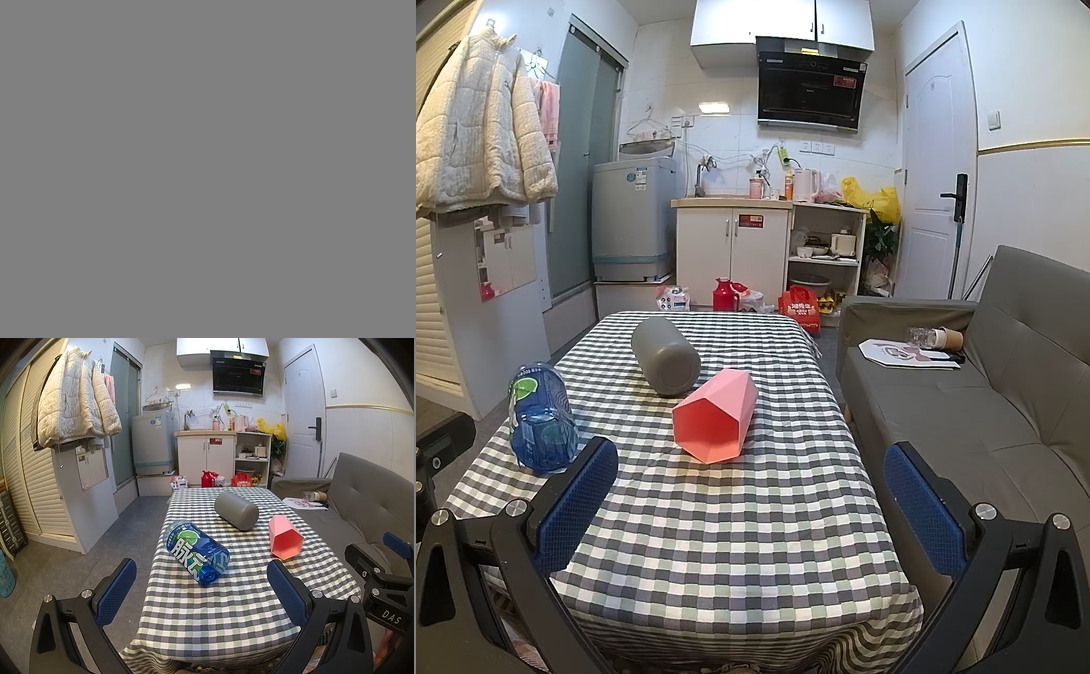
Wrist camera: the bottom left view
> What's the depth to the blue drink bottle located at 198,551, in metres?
0.220
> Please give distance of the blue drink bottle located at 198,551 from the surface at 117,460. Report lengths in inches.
68.2
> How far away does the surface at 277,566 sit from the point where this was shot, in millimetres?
94
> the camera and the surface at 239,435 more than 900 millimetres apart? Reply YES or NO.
YES
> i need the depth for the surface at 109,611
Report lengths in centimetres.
6.4
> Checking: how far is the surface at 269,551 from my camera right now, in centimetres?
30.5
